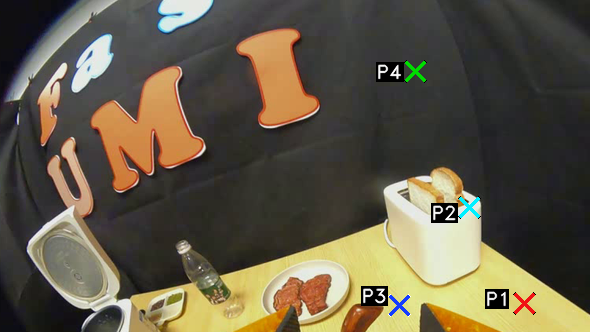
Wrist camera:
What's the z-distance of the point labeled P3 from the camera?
13.2 inches
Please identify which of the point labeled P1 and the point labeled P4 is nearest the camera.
the point labeled P1
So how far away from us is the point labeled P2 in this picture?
11.6 inches
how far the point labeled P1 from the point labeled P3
8.5 inches
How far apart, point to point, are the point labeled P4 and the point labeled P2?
18.9 inches
